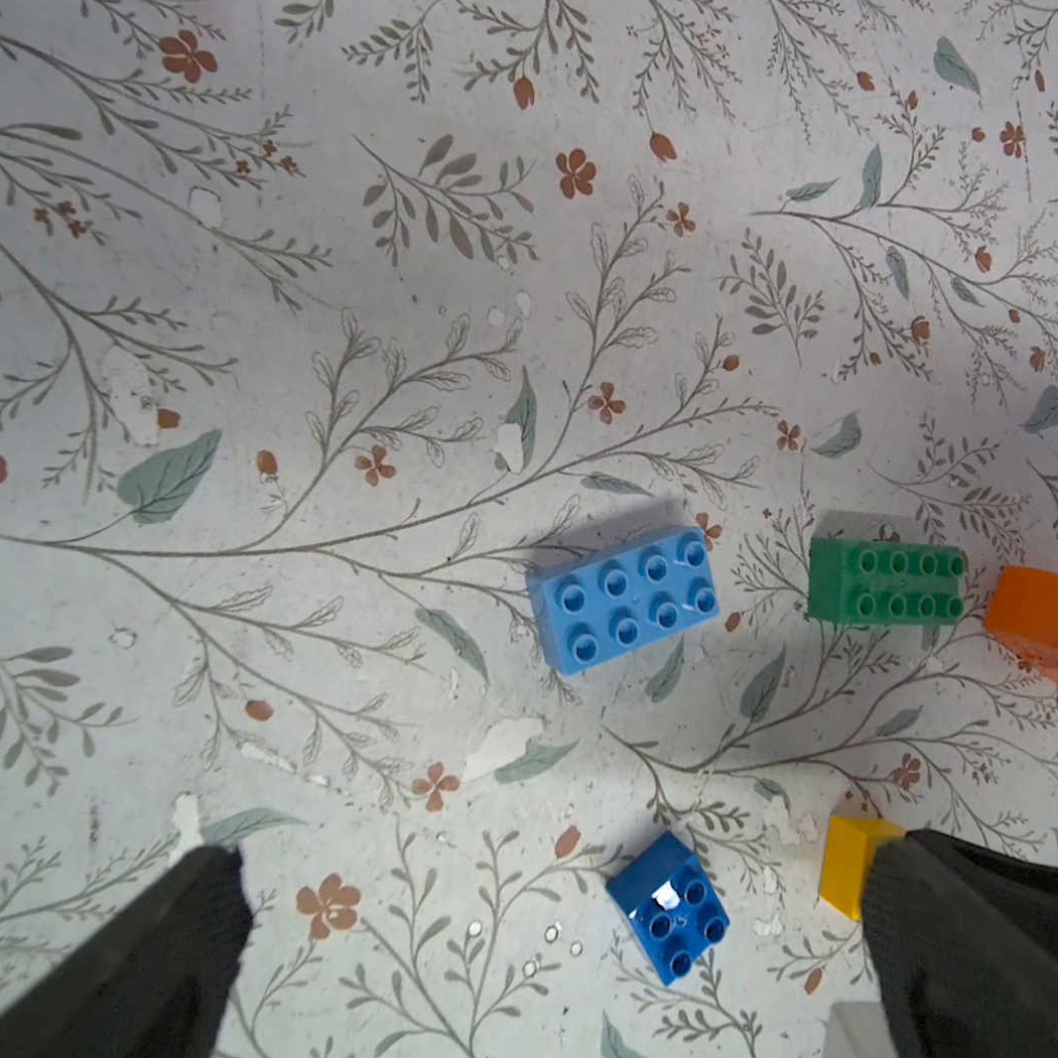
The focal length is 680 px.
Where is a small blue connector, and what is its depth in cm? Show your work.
Pixel: (662, 892)
Edge pixels: (633, 929), (710, 883)
Apparent size = sqrt((710 - 633)^2 + (929 - 883)^2) = 90 px
Physical size ≈ 3.1 cm
Depth = focal length * physical size / apparent size = 680 * 3.1 / 90 = 23.4 cm
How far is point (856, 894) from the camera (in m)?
0.270
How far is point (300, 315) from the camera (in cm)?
21.7
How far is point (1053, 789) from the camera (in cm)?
32.9
